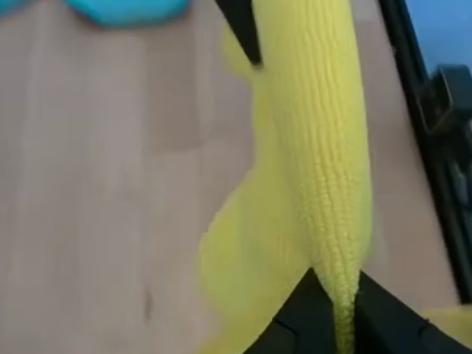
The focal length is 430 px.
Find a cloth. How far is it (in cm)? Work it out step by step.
Position in the image: (122, 3)
Edge pixels: (67, 3), (188, 3)
Size in pixels = 188 − 67 = 121 px
True size ≈ 10.7 cm
Depth = focal length × true size / size in pixels = 430 × 10.7 / 121 = 38.0 cm
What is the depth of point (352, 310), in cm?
8.5
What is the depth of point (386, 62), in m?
0.415
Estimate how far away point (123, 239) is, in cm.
31.5
